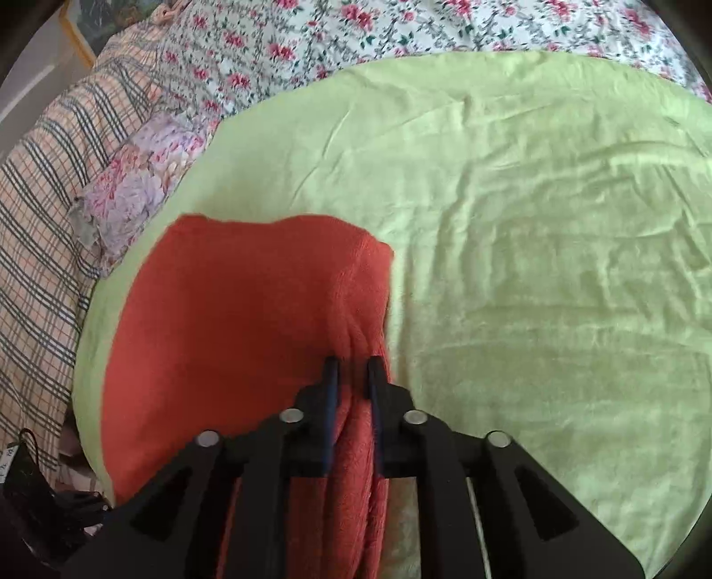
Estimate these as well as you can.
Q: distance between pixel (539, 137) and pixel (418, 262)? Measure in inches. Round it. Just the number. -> 7
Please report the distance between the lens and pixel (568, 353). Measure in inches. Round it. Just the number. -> 4
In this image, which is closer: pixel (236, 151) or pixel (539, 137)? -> pixel (539, 137)
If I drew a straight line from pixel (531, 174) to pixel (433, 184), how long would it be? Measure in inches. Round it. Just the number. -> 3
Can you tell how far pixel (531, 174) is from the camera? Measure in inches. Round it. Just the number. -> 7
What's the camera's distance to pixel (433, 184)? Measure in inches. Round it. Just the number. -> 8
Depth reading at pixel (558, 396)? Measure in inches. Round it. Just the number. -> 3
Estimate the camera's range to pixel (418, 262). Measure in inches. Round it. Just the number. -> 7
